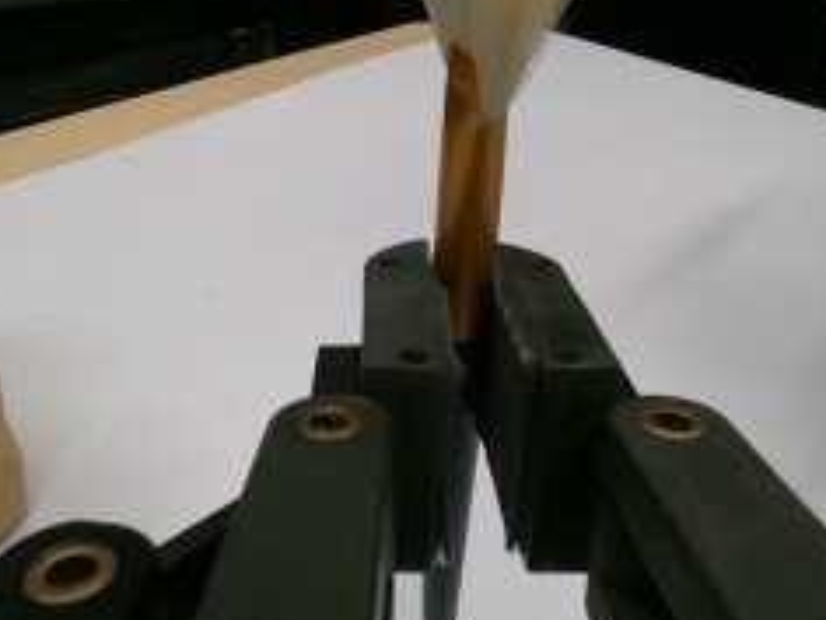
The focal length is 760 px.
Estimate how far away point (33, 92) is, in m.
1.033
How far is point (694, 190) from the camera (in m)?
0.406
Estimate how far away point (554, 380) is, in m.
0.080
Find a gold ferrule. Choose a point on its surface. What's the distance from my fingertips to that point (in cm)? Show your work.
Where the fingertips would meet: at (473, 322), depth ≈ 11.2 cm
Gold ferrule: at (470, 183), depth ≈ 9.4 cm
Forward = object depth - fingertip depth = 9.4 - 11.2 = -1.8 cm
Right of the fingertips ≈ -0.2 cm
Down from the fingertips ≈ -1.7 cm
Straight-line distance = √(forward² + right² + down²) = √((-1.8)² + (-0.2)² + (-1.7)²) = 2.5 cm
